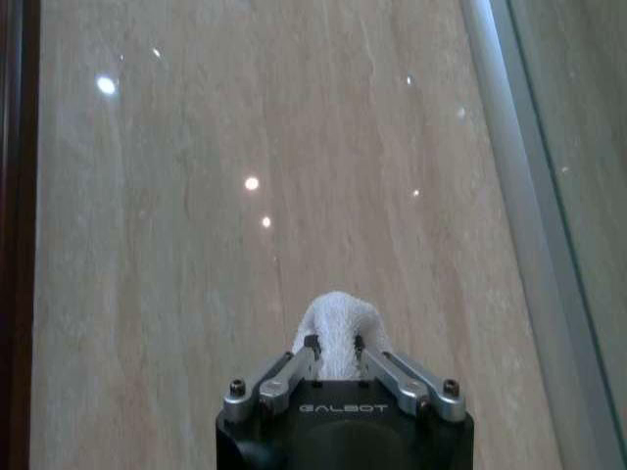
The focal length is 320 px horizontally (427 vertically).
Say which is nearer to the lens: the spot at (410, 269) or the spot at (259, 446).
Answer:
the spot at (259, 446)
Give me the range from the camera to the spot at (28, 422).
Answer:
around 265 millimeters
Camera-to-spot at (438, 136) range?
Answer:
around 327 millimeters
How far is the spot at (131, 258) from the spot at (182, 306)?
Answer:
around 61 millimeters
What distance separates the spot at (182, 306) from the camera?
Answer:
around 286 millimeters
Report the depth value at the spot at (131, 258).
Answer:
around 292 millimeters
What's the camera's distance to the spot at (84, 400)?
Answer:
around 268 millimeters
How far is the spot at (84, 400) from the spot at (28, 422)?
Answer:
around 46 millimeters
